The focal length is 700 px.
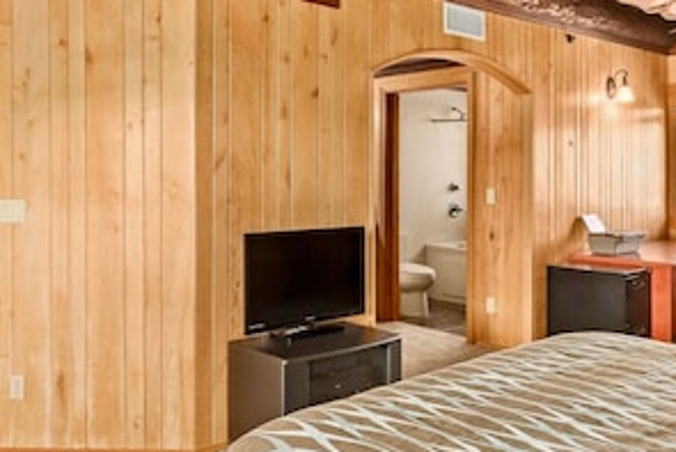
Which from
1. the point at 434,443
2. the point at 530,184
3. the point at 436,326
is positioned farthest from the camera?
the point at 436,326

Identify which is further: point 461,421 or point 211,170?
point 211,170

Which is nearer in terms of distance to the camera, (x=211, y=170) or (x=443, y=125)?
(x=211, y=170)

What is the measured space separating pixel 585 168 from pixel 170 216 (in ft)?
11.8

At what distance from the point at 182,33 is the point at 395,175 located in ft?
10.9

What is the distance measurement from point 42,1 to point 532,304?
3889mm

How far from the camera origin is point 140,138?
140 inches

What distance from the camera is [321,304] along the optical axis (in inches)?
147

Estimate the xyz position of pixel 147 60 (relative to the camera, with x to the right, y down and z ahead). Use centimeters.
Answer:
(-95, -83, 351)

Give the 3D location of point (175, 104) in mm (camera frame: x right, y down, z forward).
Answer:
(-808, -614, 3503)

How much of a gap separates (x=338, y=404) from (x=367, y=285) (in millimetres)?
2236

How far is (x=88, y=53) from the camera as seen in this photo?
3.51m

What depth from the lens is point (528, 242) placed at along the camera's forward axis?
209 inches

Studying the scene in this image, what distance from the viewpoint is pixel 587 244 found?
560cm

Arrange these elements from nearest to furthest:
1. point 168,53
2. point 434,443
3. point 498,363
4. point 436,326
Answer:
point 434,443
point 498,363
point 168,53
point 436,326

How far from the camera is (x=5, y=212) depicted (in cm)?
356

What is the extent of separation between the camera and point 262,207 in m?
3.78

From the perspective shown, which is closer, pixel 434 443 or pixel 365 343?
pixel 434 443

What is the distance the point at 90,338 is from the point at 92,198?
2.27 ft

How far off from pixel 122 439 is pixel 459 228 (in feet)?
15.4

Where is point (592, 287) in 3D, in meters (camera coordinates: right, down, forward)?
(1.86, 0.44, 5.11)

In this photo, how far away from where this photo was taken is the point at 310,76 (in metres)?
3.89

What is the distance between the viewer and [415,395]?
2086mm
